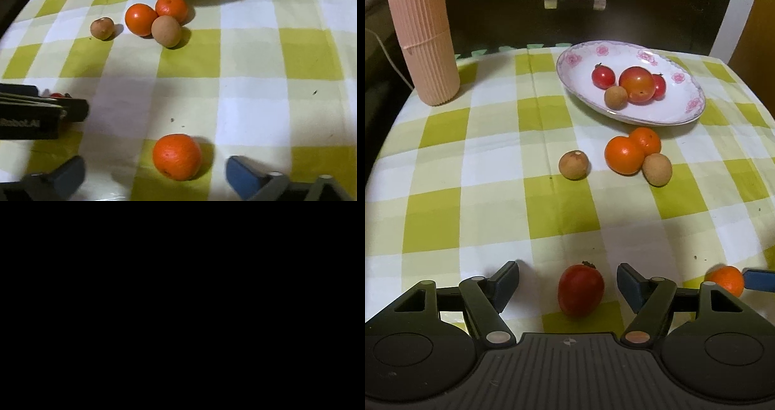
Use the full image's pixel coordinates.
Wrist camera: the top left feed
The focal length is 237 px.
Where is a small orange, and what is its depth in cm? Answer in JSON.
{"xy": [177, 160], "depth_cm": 14.0}
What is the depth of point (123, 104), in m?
0.201
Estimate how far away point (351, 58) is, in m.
0.152
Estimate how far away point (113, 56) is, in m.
0.230
